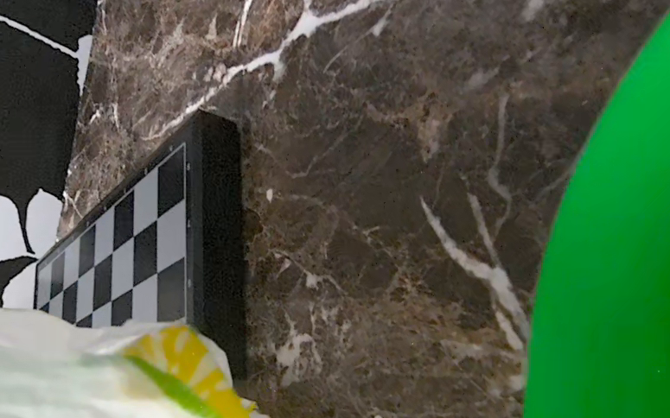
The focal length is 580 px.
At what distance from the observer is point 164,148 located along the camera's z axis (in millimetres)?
357

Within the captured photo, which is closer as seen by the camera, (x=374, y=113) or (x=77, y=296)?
(x=374, y=113)

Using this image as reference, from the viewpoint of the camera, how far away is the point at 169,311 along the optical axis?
0.314 metres

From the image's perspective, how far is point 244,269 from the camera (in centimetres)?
31.9

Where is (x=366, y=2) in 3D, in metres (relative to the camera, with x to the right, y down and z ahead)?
(0.013, -0.087, 0.291)

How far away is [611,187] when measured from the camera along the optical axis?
8.6 cm

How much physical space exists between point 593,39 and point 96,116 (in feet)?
1.516

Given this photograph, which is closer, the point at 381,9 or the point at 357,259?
the point at 357,259

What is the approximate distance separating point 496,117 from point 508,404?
96 mm

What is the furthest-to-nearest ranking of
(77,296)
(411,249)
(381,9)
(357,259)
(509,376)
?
(77,296), (381,9), (357,259), (411,249), (509,376)

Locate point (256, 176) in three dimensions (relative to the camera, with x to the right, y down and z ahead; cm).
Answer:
(-4.5, -1.5, 33.0)

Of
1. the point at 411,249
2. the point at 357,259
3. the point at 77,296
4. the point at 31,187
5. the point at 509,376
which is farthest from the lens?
the point at 31,187

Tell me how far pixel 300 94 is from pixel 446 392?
16.9 cm

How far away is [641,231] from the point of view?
0.274 ft

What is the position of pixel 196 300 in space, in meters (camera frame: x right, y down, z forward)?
(-0.073, 0.046, 0.296)

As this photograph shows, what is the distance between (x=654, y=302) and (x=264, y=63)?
292 mm

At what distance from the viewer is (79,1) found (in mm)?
638

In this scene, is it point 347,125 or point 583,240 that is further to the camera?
point 347,125

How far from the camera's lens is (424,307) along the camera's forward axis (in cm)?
22.5

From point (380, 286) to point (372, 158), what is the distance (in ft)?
0.179

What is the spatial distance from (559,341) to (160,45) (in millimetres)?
436

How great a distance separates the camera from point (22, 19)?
1.981 feet

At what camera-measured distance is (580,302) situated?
0.085m
